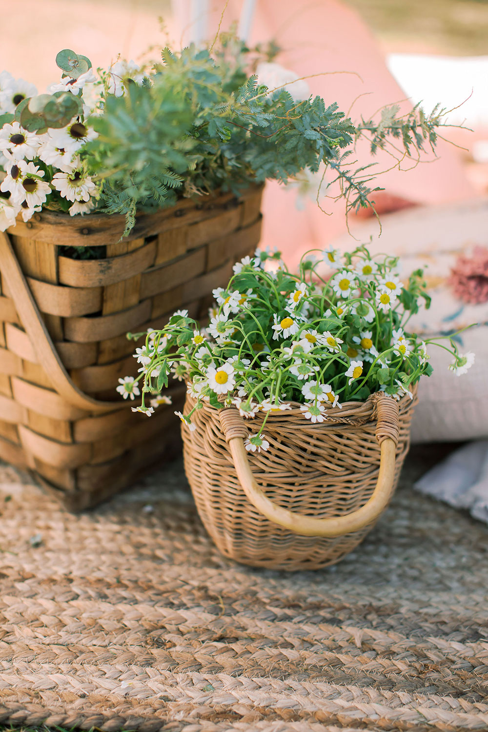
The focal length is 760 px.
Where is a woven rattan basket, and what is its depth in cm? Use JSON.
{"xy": [295, 480], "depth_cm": 58.6}
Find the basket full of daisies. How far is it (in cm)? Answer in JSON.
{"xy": [294, 401], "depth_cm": 58.6}
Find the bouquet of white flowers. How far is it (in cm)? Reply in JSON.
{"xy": [293, 339], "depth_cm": 56.8}
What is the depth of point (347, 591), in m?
0.682
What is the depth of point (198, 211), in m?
0.690
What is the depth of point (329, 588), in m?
0.684
